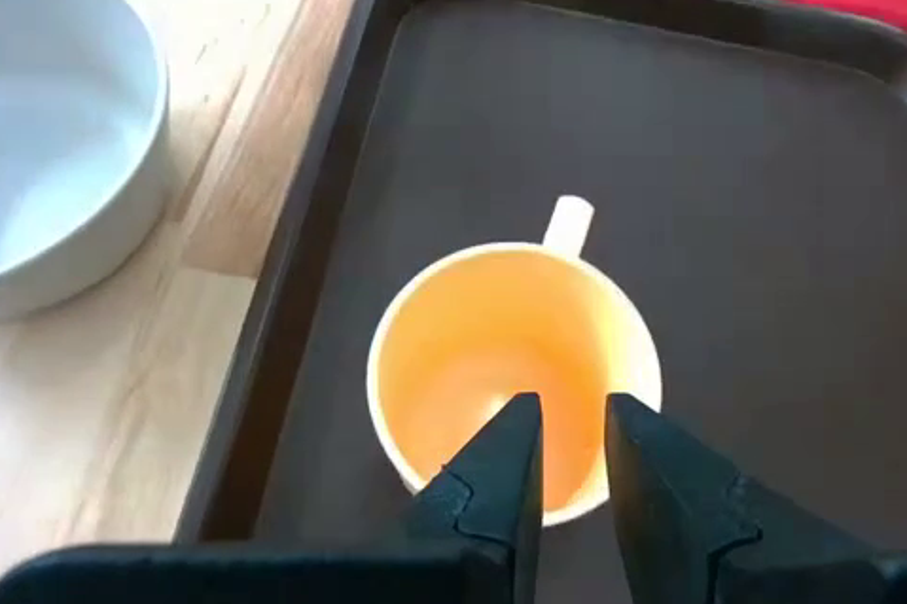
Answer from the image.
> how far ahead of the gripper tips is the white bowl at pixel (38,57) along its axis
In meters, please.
0.21 meters
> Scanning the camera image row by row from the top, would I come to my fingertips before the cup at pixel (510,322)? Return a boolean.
False
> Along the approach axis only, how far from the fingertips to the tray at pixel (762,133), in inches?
11 inches
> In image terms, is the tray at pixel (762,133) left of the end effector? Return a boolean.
False
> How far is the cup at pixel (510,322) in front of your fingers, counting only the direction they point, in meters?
0.13 meters
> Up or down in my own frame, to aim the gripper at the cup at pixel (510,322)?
Down
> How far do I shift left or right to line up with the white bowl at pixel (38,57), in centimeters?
Left 24 centimeters
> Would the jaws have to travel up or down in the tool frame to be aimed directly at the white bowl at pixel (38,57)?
Up
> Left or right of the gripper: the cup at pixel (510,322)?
Left
